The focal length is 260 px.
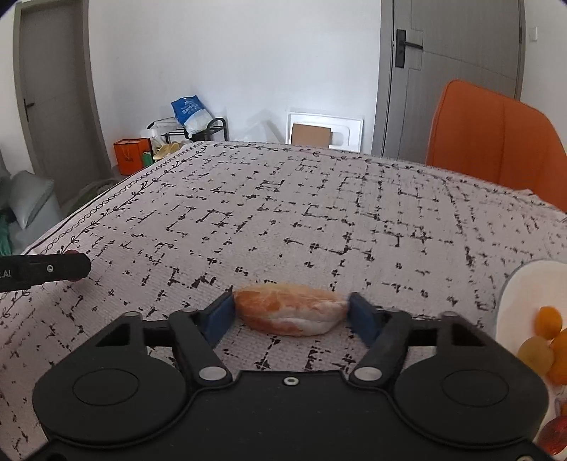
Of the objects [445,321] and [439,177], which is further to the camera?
[439,177]

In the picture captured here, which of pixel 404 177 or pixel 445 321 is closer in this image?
pixel 445 321

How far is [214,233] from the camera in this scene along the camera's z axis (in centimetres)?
20.8

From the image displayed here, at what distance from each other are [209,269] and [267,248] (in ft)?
0.147

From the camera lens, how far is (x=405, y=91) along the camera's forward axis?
3.782ft

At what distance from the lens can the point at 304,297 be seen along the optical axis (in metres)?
0.122

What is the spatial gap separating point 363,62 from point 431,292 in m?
1.431

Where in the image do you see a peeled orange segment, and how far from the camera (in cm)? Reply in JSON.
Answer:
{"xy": [291, 313], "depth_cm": 11.9}

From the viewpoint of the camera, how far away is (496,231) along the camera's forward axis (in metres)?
0.207

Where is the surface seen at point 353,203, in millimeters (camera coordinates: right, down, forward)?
(58, -33, 244)

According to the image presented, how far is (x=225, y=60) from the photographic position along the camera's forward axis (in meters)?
1.426

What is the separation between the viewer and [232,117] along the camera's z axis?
1.657 metres

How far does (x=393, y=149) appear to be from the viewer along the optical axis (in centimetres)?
135.2

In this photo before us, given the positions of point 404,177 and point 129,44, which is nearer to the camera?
point 404,177

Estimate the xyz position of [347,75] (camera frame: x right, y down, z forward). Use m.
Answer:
(0.307, -0.892, 1.241)

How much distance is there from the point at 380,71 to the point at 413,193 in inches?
49.40

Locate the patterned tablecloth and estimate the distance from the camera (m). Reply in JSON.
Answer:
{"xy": [319, 212], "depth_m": 0.231}

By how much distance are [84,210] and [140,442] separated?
1.058 feet

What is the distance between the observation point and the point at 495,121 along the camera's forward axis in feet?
1.218
